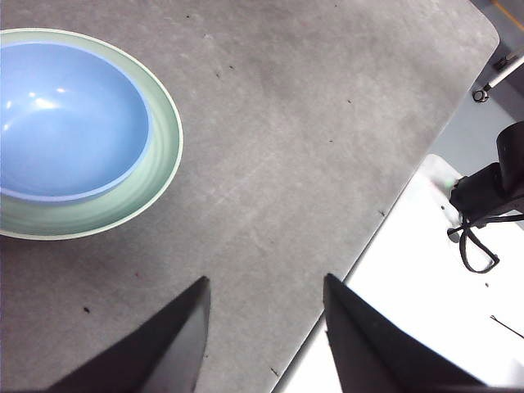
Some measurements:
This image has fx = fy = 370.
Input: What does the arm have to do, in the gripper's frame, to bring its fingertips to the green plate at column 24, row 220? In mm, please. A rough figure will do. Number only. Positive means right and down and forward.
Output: [-171, 36, 134]
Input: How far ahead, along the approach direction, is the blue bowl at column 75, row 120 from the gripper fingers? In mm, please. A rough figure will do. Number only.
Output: 225
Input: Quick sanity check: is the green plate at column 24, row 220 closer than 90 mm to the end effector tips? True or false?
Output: False.
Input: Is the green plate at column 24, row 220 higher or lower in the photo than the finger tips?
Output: Higher.
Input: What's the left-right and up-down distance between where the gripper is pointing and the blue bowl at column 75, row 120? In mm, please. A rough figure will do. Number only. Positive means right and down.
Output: [-169, -19]
